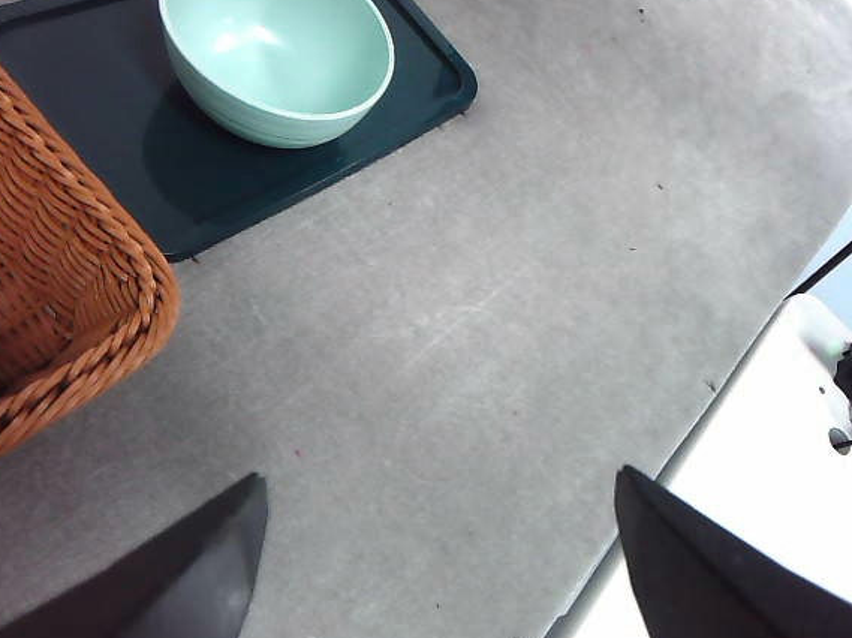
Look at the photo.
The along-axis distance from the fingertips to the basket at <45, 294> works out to 17.6 centimetres.
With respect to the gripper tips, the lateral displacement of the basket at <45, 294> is 17.3 centimetres left.
